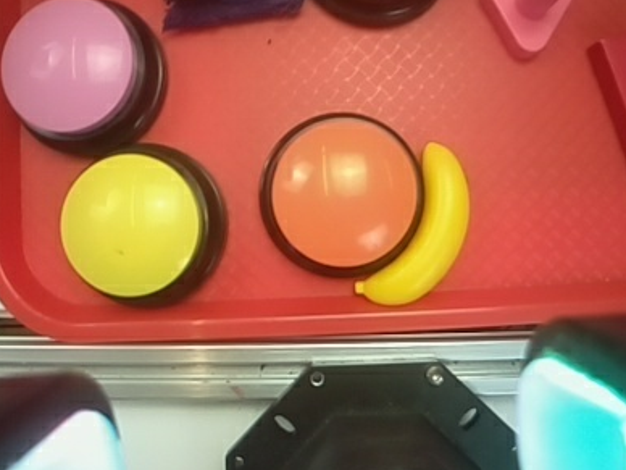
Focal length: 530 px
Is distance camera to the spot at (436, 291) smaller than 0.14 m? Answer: No.
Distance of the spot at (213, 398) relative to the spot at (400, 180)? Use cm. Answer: ~15.4 cm.
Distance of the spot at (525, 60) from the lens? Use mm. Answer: ~288 mm.
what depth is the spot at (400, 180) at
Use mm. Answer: ~259 mm.
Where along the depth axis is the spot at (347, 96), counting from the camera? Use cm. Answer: ~29.0 cm.
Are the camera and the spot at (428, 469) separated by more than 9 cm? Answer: Yes.
